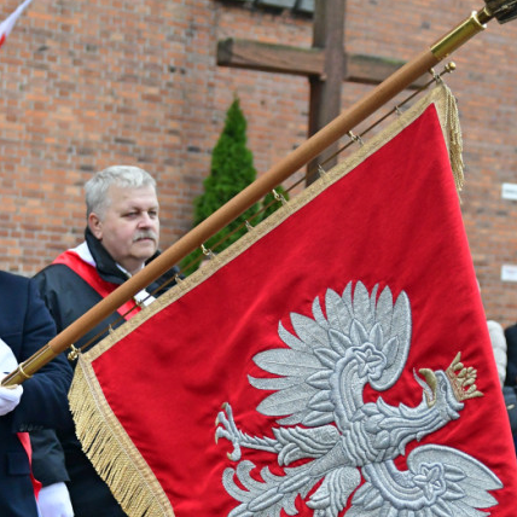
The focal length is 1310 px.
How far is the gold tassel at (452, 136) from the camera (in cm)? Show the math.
Edge pixels: (439, 83), (463, 185)
Actual size ≈ 27.3 cm
Size in the image = sqrt((463 - 439)^2 + (185 - 83)^2) = 105 px
Distance = focal length * actual size / size in the image = 1310 * 27.3 / 105 = 340.6 cm
